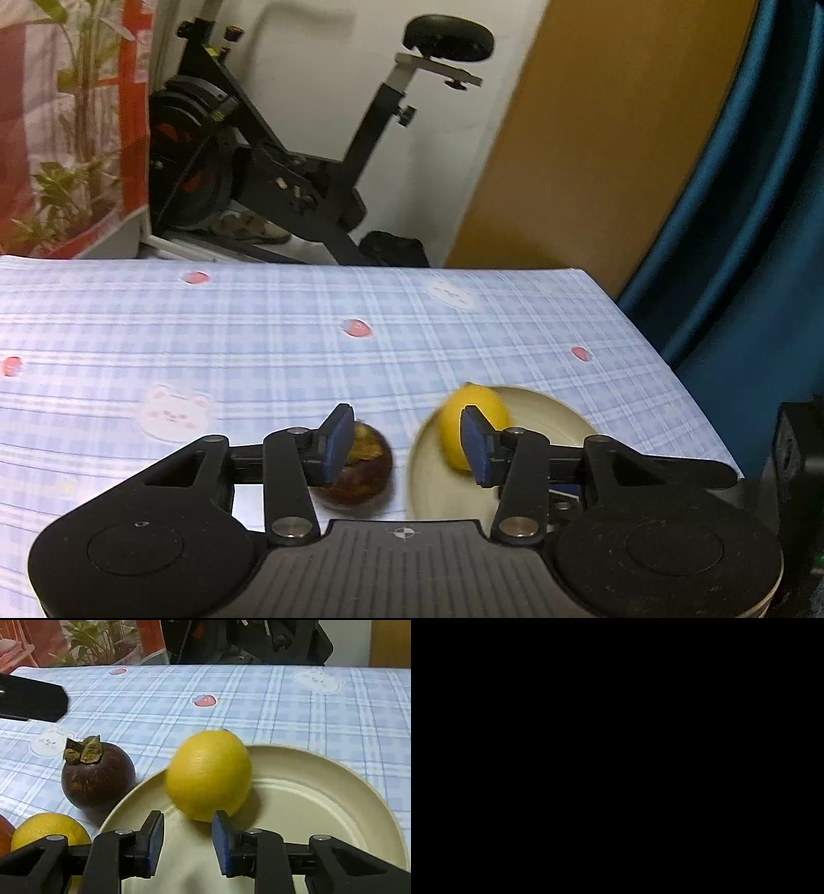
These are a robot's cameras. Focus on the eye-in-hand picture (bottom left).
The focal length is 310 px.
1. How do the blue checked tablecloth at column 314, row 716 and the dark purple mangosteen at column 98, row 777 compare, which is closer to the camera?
The dark purple mangosteen, I think.
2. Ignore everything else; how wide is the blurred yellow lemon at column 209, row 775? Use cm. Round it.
I'd put it at 6 cm.
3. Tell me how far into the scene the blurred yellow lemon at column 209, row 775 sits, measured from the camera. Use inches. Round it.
That's 7 in.
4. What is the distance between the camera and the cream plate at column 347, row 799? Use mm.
Roughly 190 mm from the viewpoint.
